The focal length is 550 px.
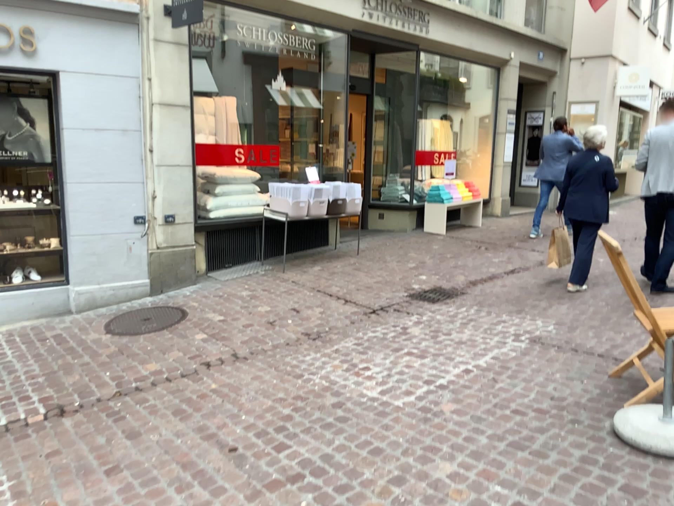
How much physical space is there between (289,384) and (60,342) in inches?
91.4

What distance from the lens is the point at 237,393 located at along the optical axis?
3.48 m

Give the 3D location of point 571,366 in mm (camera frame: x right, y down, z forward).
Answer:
(1508, 710, 3479)

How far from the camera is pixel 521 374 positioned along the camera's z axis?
11.2ft

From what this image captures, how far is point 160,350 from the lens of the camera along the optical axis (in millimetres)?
4344

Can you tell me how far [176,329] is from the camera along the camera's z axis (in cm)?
485

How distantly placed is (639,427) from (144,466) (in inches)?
92.3

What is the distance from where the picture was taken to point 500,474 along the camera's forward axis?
2387 mm

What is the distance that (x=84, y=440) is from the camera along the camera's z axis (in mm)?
3018

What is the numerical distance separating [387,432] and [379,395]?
1.48 feet

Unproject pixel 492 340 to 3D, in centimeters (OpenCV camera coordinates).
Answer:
(118, 64, 407)

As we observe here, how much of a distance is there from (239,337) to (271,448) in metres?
1.85

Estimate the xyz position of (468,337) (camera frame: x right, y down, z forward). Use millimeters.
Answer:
(1033, 632, 4168)

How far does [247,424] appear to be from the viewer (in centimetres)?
305

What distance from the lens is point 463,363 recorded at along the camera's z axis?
3658mm

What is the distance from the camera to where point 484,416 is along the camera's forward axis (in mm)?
2918

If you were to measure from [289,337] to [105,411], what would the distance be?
1.54m
